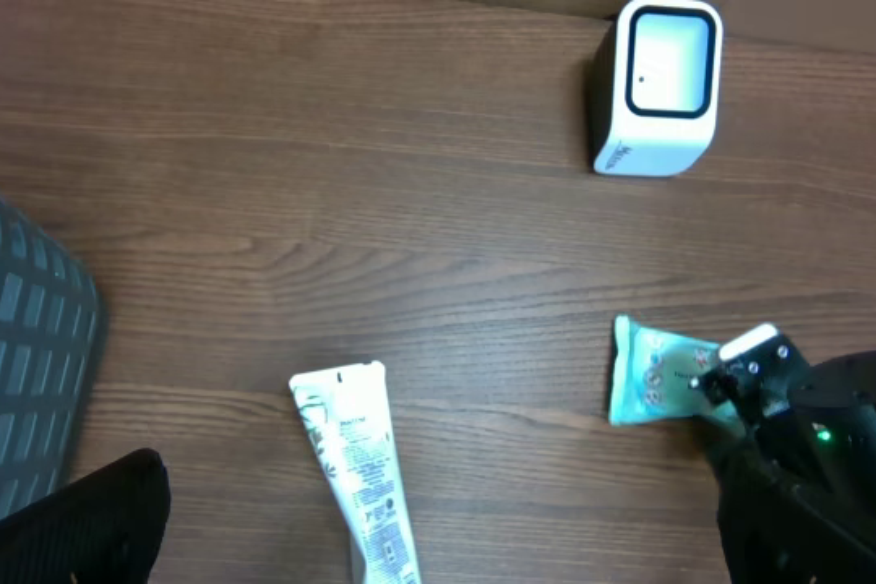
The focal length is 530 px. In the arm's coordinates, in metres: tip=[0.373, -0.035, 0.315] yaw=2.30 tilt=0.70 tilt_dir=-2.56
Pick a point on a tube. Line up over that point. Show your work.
Tube: pixel (338, 395)
Spot straight below the gripper: (383, 435)
Gap right in the picture ≈ -0.034 m
Gap up in the picture ≈ 0.028 m
Picture right, in the arm's axes = (cos(yaw), sin(yaw)) = (cos(2.30), sin(2.30)) = (-0.666, 0.746)
Picture up, in the arm's axes = (-sin(yaw), cos(yaw)) = (-0.746, -0.666)
Move = gap right × picture right + gap up × picture up = -0.034 × (-0.666, 0.746) + 0.028 × (-0.746, -0.666) = (0.002, -0.044) m
Target = tip + move = (0.373, -0.035) + (0.002, -0.044) = (0.375, -0.079) m
Length of the move = √(0.002² + (-0.044)²) = 0.044 m
Lined up already (within 0.02 m)? 0.044 ≥ 0.02, so no
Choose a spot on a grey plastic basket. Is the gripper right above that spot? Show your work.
Grey plastic basket: pixel (8, 313)
Spot straight below the gripper: (383, 435)
Gap right in the picture ≈ -0.196 m
Gap up in the picture ≈ 0.061 m
Picture right, in the arm's axes = (cos(yaw), sin(yaw)) = (cos(2.30), sin(2.30)) = (-0.666, 0.746)
Picture up, in the arm's axes = (-sin(yaw), cos(yaw)) = (-0.746, -0.666)
Move = gap right × picture right + gap up × picture up = -0.196 × (-0.666, 0.746) + 0.061 × (-0.746, -0.666) = (0.085, -0.187) m
Target = tip + move = (0.373, -0.035) + (0.085, -0.187) = (0.458, -0.222) m
Length of the move = √(0.085² + (-0.187)²) = 0.205 m
Lined up (within 0.02 m)? 0.205 ≥ 0.02, so no
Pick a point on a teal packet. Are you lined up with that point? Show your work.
Teal packet: pixel (665, 357)
Spot straight below the gripper: (383, 435)
Gap right in the picture ≈ 0.227 m
Gap up in the picture ≈ 0.062 m
Picture right, in the arm's axes = (cos(yaw), sin(yaw)) = (cos(2.30), sin(2.30)) = (-0.666, 0.746)
Picture up, in the arm's axes = (-sin(yaw), cos(yaw)) = (-0.746, -0.666)
Move = gap right × picture right + gap up × picture up = 0.227 × (-0.666, 0.746) + 0.062 × (-0.746, -0.666) = (-0.197, 0.128) m
Target = tip + move = (0.373, -0.035) + (-0.197, 0.128) = (0.176, 0.093) m
Length of the move = √((-0.197)² + 0.128²) = 0.235 m
Lined up (within 0.02 m)? 0.235 ≥ 0.02, so no
